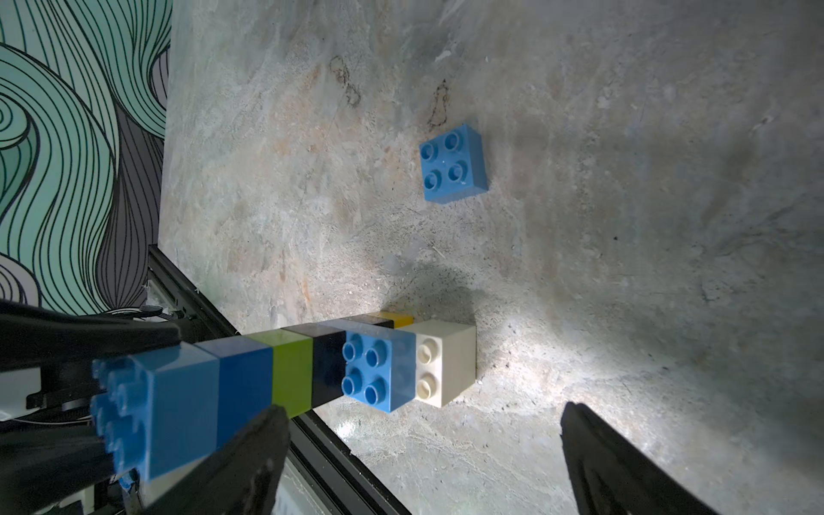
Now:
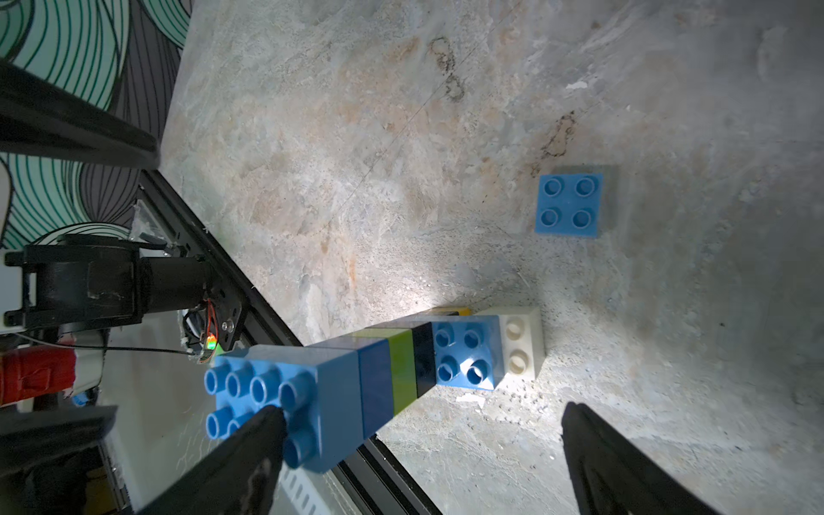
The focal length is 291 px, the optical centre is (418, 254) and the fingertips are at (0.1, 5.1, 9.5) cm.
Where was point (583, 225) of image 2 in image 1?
[457, 177]
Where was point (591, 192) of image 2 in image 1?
[458, 145]
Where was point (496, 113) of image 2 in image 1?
[387, 105]
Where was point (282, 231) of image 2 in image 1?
[250, 272]
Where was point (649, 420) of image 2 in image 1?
[577, 363]
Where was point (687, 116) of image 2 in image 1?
[535, 47]
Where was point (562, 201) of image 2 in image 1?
[438, 162]
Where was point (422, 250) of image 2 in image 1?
[355, 252]
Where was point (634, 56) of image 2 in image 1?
[481, 11]
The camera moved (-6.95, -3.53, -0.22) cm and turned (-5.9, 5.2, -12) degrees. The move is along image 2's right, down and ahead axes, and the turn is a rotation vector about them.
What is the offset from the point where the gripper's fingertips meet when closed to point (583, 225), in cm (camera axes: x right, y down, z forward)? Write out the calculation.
In image 1: (457, 177)
Lens distortion: small
With the camera's turn undone = (457, 177) rotated by (5.9, -5.2, 12) degrees = (450, 153)
Parallax in x = 450 - 583 = -133 px
Pixels from centre = 450 - 418 = 32 px
Depth = (focal length * move right - pixels from centre * move ahead) / parallax = (291 * (-6.95) - 32 * (-0.22)) / (-133) = (-2022.45 - (-7.04)) / (-133) = -2015.41 / (-133) = 15.2 cm
Right of the camera = (x - centre x) * depth / focal length = (583 - 418) * 15.2 / 291 = 8.6 cm
Down from the camera = (y - centre y) * depth / focal length = (225 - 254) * 15.2 / 291 = -1.5 cm
Offset = (right, down, depth) - fingertips = (8.6, -1.5, 15.2) - (0.1, 5.1, 9.5) = (8.5, -6.6, 5.7) cm
Would the fingertips close on that exact spot? no
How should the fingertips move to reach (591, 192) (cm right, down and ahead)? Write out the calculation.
In image 1: (458, 145)
Lens distortion: small
With the camera's turn undone = (458, 145) rotated by (5.9, -5.2, 12) degrees = (458, 120)
Parallax in x = 458 - 591 = -133 px
Pixels from centre = 458 - 418 = 40 px
Depth = (focal length * move right - pixels from centre * move ahead) / parallax = (291 * (-6.95) - 40 * (-0.22)) / (-133) = (-2022.45 - (-8.8)) / (-133) = -2013.65 / (-133) = 15.1 cm
Right of the camera ≈ 9.0 cm
Down from the camera ≈ -3.0 cm
Offset = (right, down, depth) - fingertips = (9.0, -3.0, 15.1) - (0.1, 5.1, 9.5) = (8.9, -8.1, 5.6) cm
Would the fingertips close on that exact spot? no
